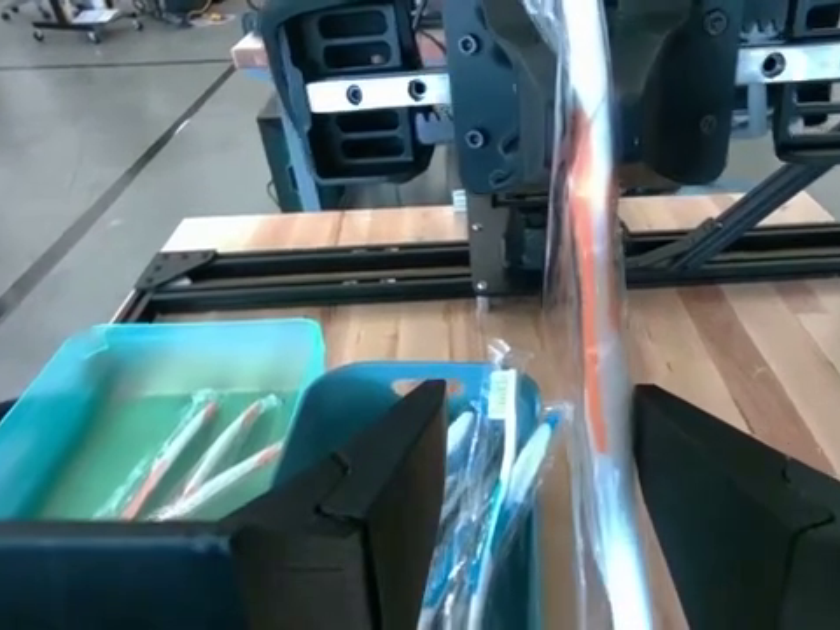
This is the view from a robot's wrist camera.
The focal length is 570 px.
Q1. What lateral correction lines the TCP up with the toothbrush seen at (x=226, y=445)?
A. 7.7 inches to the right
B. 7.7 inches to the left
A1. B

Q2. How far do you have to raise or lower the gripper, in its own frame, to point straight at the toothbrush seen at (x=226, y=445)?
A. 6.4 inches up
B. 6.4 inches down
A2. B

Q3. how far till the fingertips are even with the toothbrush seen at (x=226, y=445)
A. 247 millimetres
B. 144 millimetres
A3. A

